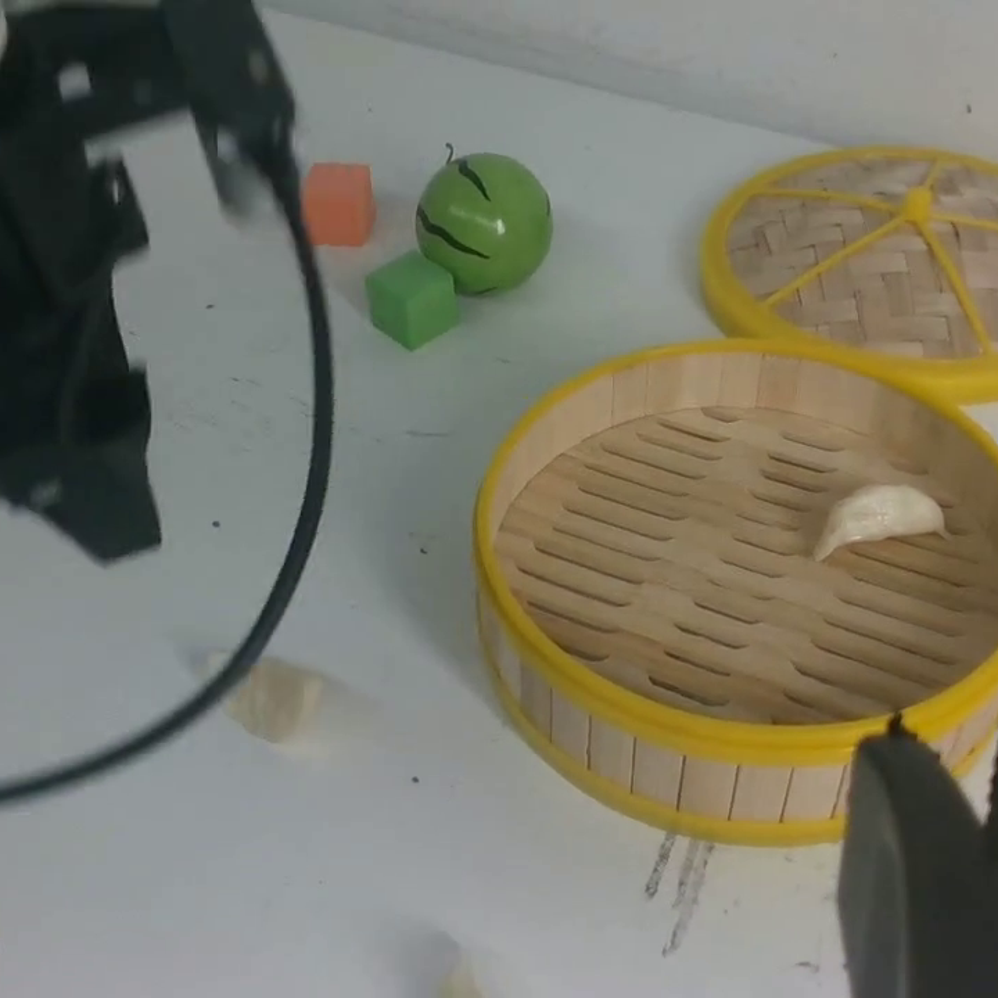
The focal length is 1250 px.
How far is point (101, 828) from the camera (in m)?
0.49
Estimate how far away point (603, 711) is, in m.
0.45
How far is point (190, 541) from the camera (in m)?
0.60
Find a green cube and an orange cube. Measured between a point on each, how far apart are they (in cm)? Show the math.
Green cube: at (412, 293), depth ≈ 66.6 cm
Orange cube: at (337, 182), depth ≈ 72.9 cm
Gap across the image ≈ 8.8 cm
Depth gap = 72.9 - 66.6 = 6.3 cm
Total distance = sqrt(gap across the image^2 + depth gap^2) = sqrt(8.8^2 + 6.3^2) = 10.8 cm
